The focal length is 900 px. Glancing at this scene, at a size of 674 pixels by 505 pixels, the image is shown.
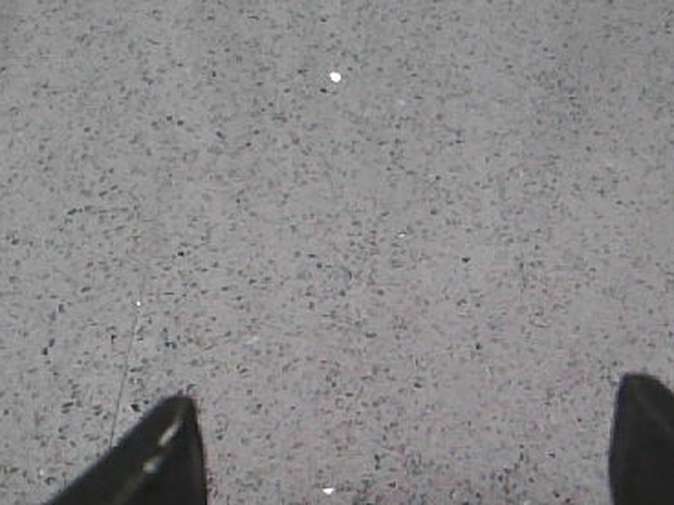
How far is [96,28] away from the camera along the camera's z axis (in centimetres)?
39.8

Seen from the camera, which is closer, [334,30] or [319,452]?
[319,452]

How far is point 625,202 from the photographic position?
363 mm

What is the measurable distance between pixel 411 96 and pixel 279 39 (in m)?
0.065

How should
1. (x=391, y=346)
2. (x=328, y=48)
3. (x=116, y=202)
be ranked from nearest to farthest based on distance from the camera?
1. (x=391, y=346)
2. (x=116, y=202)
3. (x=328, y=48)

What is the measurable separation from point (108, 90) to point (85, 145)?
0.029m

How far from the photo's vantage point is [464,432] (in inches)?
12.30

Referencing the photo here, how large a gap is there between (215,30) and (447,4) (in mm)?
108

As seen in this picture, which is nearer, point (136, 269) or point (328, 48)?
point (136, 269)

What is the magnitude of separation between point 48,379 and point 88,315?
0.026 meters

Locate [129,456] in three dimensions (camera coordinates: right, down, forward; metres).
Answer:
(-0.022, 0.021, 0.098)

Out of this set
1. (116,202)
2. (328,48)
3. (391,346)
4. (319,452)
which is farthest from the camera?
(328,48)

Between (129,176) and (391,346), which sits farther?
(129,176)

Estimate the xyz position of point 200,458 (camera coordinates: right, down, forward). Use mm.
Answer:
(-16, 24, 111)

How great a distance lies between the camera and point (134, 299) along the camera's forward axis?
0.334 meters

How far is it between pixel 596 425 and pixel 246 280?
5.36 inches

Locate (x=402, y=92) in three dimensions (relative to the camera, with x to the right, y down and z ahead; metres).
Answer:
(0.028, -0.070, 0.388)

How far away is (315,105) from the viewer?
1.253 feet

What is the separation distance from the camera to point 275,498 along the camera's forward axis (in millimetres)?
300

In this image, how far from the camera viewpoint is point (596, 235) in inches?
13.96

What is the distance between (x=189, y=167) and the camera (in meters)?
0.363

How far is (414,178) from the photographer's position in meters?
0.365
